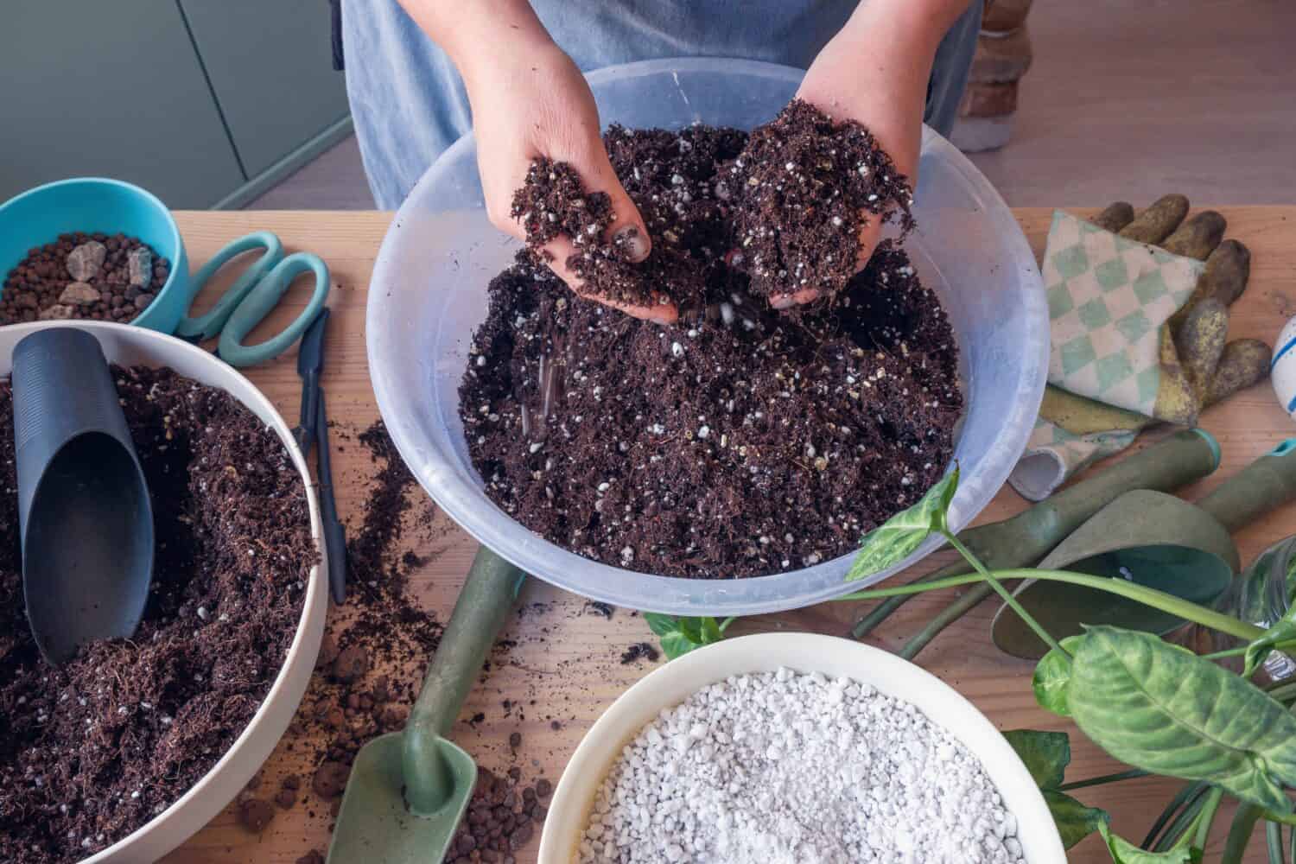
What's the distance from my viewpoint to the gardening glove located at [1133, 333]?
28.4 inches
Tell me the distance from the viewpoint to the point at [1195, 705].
17.0 inches
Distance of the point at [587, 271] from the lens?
22.8 inches
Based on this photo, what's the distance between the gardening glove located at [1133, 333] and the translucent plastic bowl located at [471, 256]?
16.2 inches
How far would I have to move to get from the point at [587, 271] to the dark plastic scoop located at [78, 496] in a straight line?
12.0 inches
